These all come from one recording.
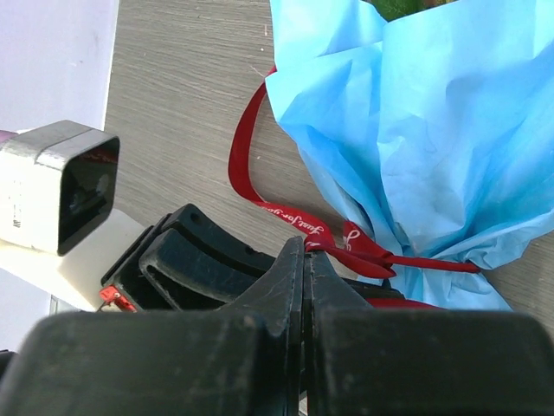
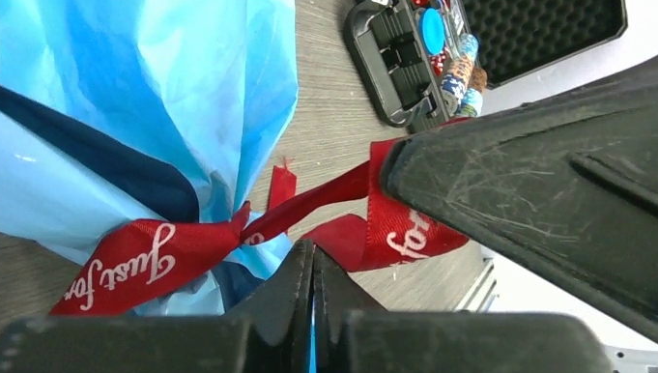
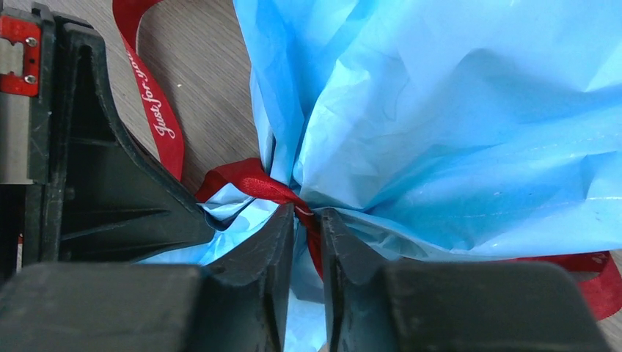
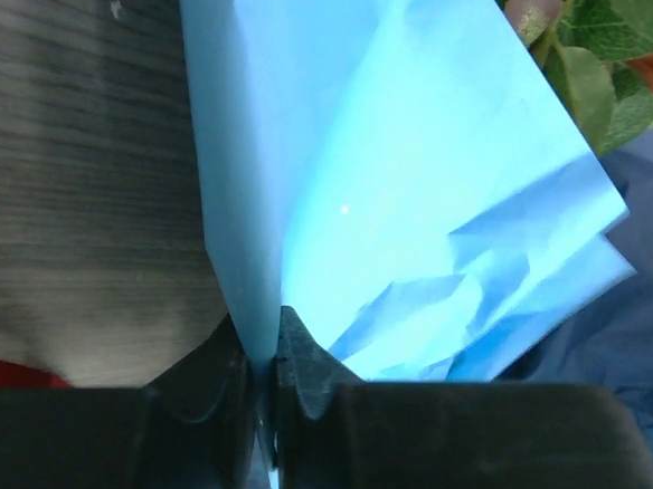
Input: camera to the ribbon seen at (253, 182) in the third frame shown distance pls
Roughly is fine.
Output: The camera is 6 in from the ribbon seen at (253, 182) in the third frame shown.
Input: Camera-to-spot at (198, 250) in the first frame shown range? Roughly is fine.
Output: Depth: 7 in.
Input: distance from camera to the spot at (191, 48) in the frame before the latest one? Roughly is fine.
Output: Depth: 9 in.
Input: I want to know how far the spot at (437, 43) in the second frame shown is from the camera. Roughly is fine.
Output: 19 in, roughly.
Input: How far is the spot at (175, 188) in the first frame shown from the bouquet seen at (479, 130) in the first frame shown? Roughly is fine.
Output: 14 in or so.
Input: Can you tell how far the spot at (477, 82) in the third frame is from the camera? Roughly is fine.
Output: Looks like 5 in.
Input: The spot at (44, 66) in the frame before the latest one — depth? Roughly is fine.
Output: About 3 in from the camera.
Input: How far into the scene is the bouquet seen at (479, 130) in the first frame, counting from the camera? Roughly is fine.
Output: Estimated at 7 in.
